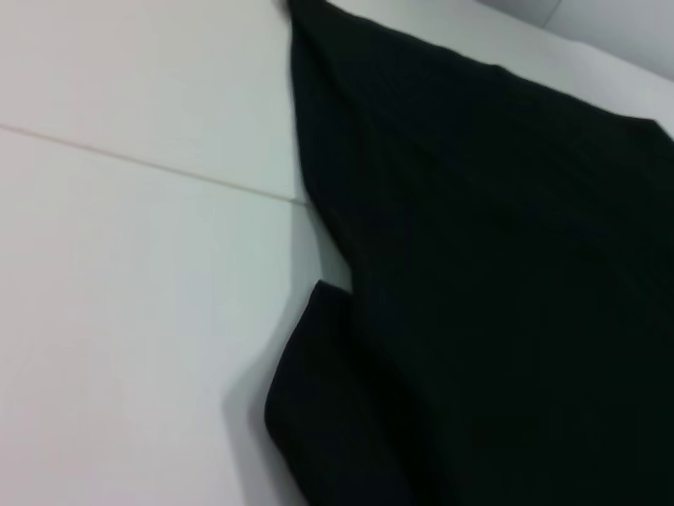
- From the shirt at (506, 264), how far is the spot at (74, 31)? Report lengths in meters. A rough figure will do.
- 0.31 meters.
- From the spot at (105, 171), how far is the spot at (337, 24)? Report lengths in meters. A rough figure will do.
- 0.34 meters.
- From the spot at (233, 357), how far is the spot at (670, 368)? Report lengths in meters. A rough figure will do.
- 0.29 meters.
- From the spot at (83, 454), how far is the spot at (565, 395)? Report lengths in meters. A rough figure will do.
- 0.25 meters.
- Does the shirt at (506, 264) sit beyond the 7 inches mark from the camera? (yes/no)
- Yes.
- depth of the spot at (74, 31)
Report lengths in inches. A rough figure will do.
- 16 inches.
